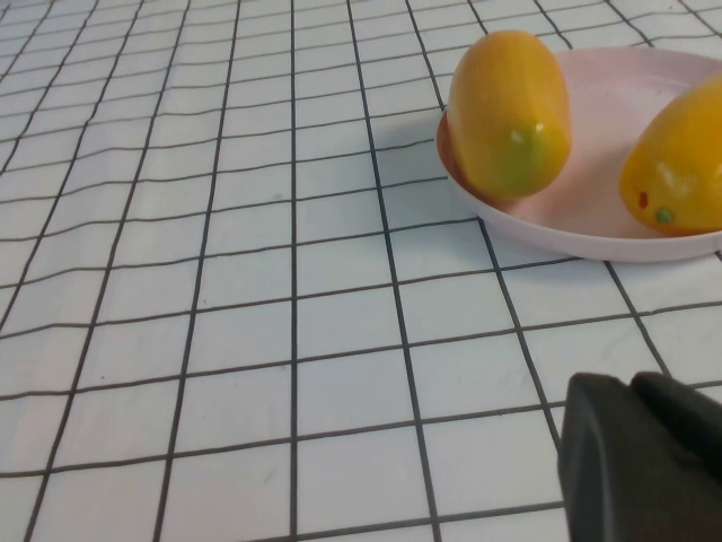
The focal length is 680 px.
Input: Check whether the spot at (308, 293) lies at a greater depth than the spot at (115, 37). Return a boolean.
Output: false
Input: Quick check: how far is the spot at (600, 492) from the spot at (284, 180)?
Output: 352 mm
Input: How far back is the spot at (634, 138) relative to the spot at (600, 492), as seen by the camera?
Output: 303 mm
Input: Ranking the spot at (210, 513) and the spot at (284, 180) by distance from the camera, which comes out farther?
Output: the spot at (284, 180)
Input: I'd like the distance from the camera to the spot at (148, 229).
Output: 395 mm
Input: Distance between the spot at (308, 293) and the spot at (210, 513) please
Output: 118 mm
